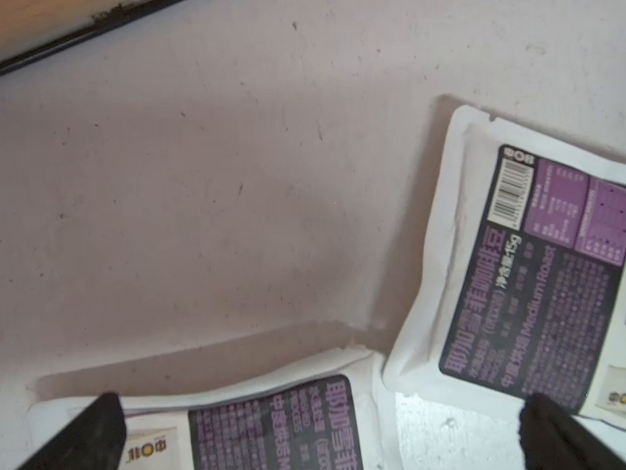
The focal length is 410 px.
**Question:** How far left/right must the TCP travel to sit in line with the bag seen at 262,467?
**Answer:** left 1.9 cm

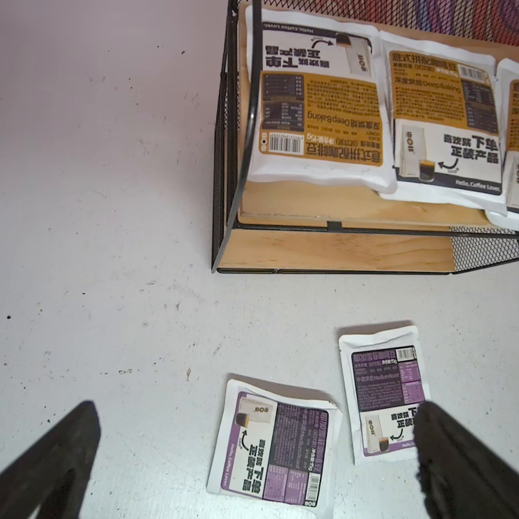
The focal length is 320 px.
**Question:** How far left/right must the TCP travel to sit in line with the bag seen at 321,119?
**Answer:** right 4.2 cm

